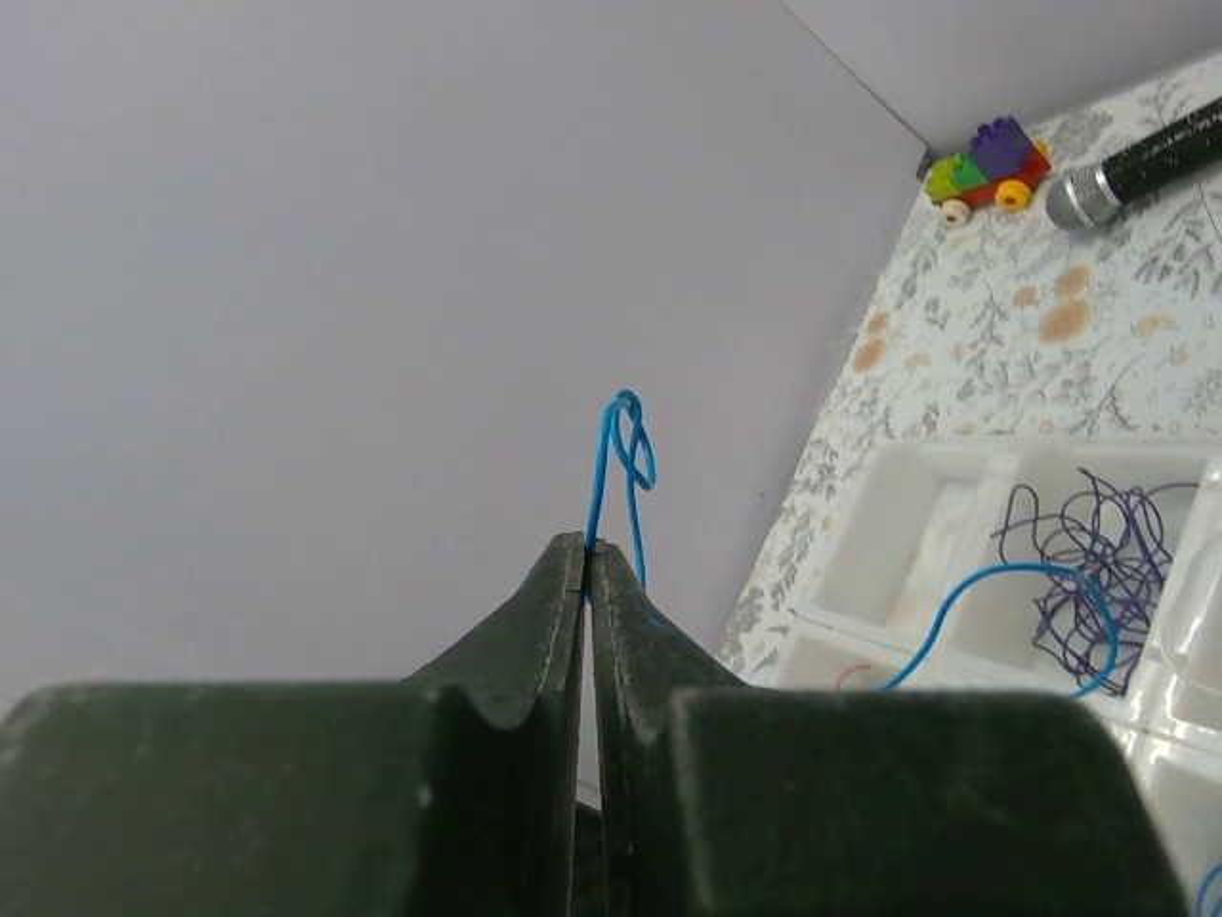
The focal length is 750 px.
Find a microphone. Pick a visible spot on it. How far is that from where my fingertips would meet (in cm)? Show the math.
Where the fingertips would meet: pixel (589, 556), depth ≈ 14.9 cm
Microphone: pixel (1089, 195), depth ≈ 57.3 cm
Forward = object depth - fingertip depth = 57.3 - 14.9 = 42.4 cm
Right of the fingertips ≈ 38.3 cm
Down from the fingertips ≈ -22.6 cm
Total distance = √(forward² + right² + down²) = √(42.4² + 38.3² + (-22.6)²) = 61.4 cm
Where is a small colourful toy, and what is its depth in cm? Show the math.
Pixel: (1003, 167)
Opposite edges: (968, 151), (1014, 209)
Size in pixels = √((1014 - 968)² + (209 - 151)²) = 74 px
Physical size ≈ 6.9 cm
Distance from the camera = focal length × physical size / size in pixels = 750 × 6.9 / 74 = 69.9 cm
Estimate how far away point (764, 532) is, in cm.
76.8
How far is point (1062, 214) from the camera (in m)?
0.594
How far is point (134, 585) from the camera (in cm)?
54.8
